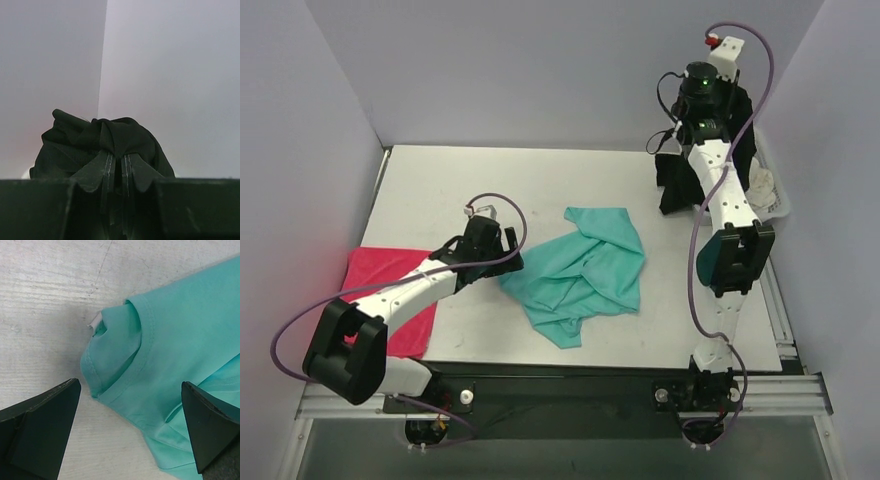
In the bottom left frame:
What forward advance puts the fingertips level with the collar located at (122, 352)? (Unit: cm) No need to be exact.
Answer: 4 cm
